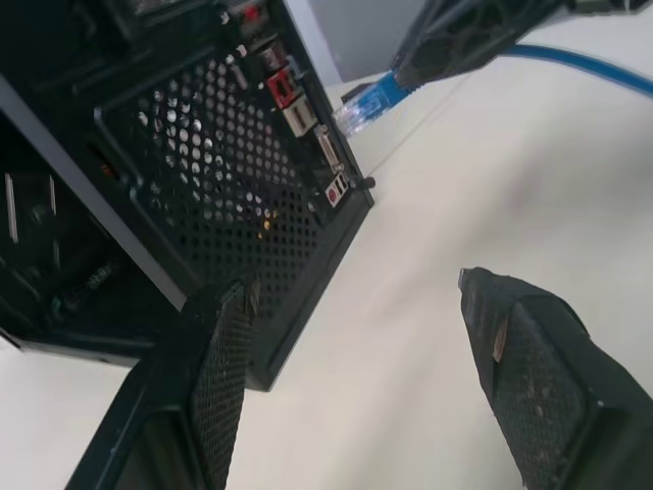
**Pick the nearer of point column 492, row 401 and point column 263, row 205.**
point column 492, row 401

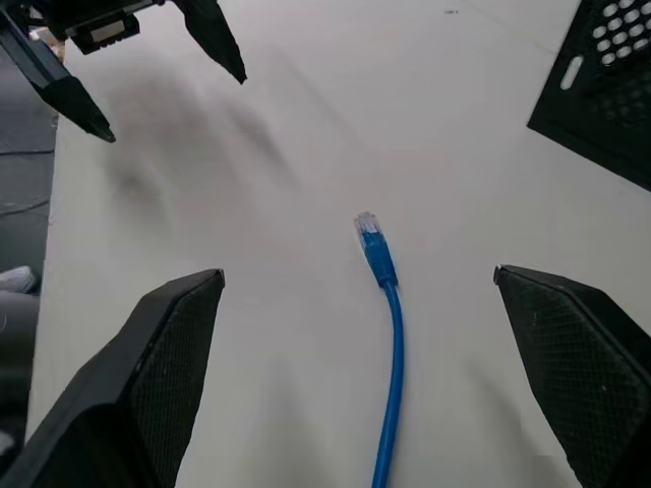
**Pick the nearer of point column 72, row 28 and point column 358, row 379.**
point column 358, row 379

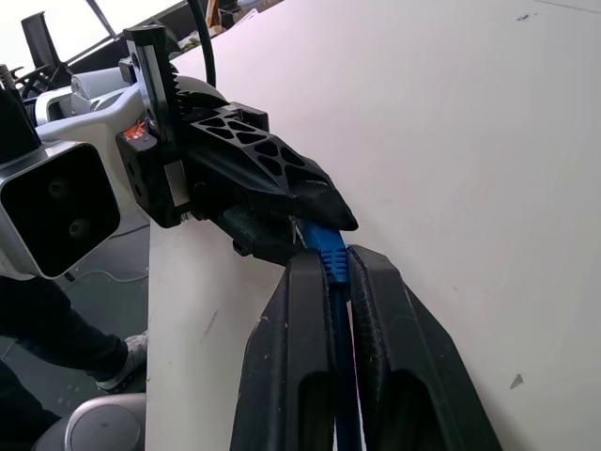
**Pick the nearer of point column 583, row 219 and point column 179, row 158.**
point column 179, row 158

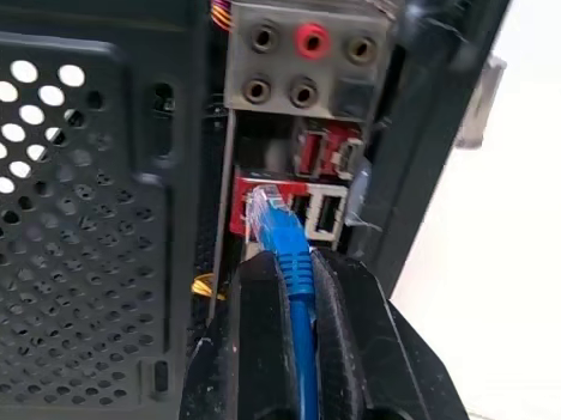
**Pick the nearer of point column 97, row 355 and point column 378, row 53.**
point column 378, row 53

